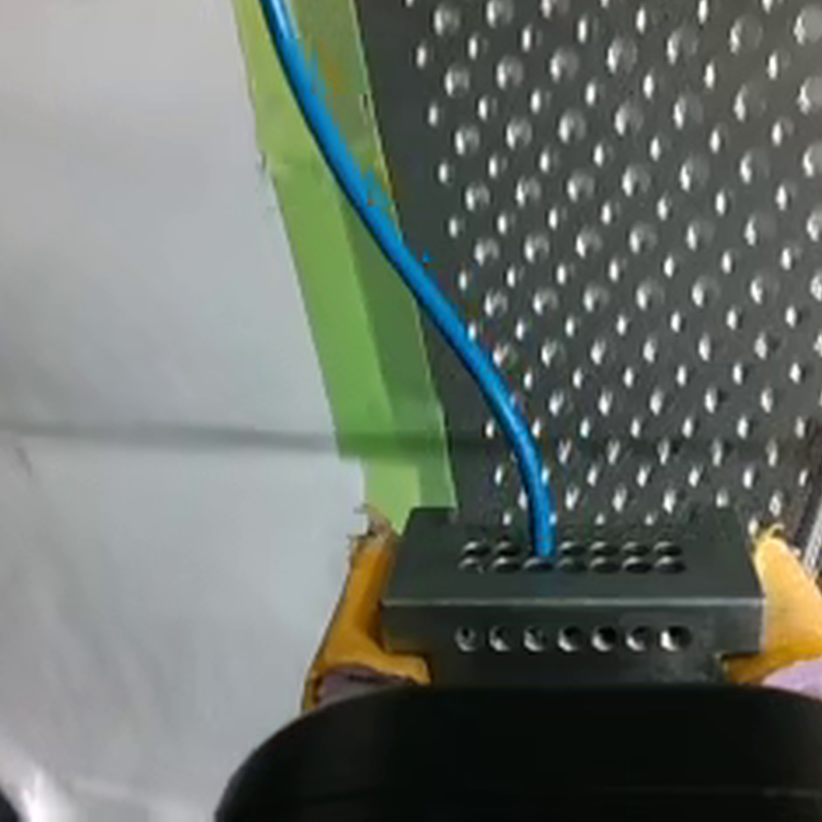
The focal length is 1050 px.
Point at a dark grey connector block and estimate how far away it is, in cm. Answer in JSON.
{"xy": [571, 578], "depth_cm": 11.4}
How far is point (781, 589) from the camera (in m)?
0.123
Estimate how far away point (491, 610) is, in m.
0.110
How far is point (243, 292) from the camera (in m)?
0.430
